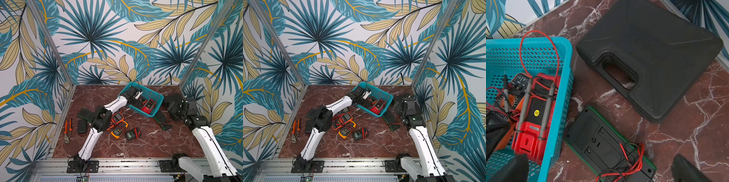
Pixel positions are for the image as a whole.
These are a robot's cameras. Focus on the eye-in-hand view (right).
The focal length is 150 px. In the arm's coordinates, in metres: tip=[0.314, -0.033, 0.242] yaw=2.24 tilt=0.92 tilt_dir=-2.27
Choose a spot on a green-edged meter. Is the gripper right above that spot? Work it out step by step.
Green-edged meter: at (595, 137)
Going straight down, the gripper lands at: (625, 155)
Gap right in the picture: about -0.057 m
Gap up in the picture: about 0.029 m
Picture right, in the arm's axes = (cos(yaw), sin(yaw)) = (cos(2.24), sin(2.24)) = (-0.620, 0.784)
Picture up, in the arm's axes = (-sin(yaw), cos(yaw)) = (-0.784, -0.620)
Move = gap right * picture right + gap up * picture up = -0.057 * (-0.620, 0.784) + 0.029 * (-0.784, -0.620) = (0.013, -0.063) m
New position = tip + move = (0.314, -0.033) + (0.013, -0.063) = (0.327, -0.096) m
Length of the move = sqrt(0.013^2 + (-0.063)^2) = 0.064 m
Lined up (within 0.02 m)? 0.064 >= 0.02, so no
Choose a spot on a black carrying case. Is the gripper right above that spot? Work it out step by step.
Black carrying case: at (648, 53)
Going straight down, the gripper lands at: (625, 155)
Gap right in the picture: about 0.057 m
Gap up in the picture: about 0.165 m
Picture right, in the arm's axes = (cos(yaw), sin(yaw)) = (cos(2.24), sin(2.24)) = (-0.620, 0.784)
Picture up, in the arm's axes = (-sin(yaw), cos(yaw)) = (-0.784, -0.620)
Move = gap right * picture right + gap up * picture up = 0.057 * (-0.620, 0.784) + 0.165 * (-0.784, -0.620) = (-0.165, -0.058) m
New position = tip + move = (0.314, -0.033) + (-0.165, -0.058) = (0.149, -0.091) m
Length of the move = sqrt((-0.165)^2 + (-0.058)^2) = 0.175 m
Lined up (within 0.02 m)? 0.175 >= 0.02, so no
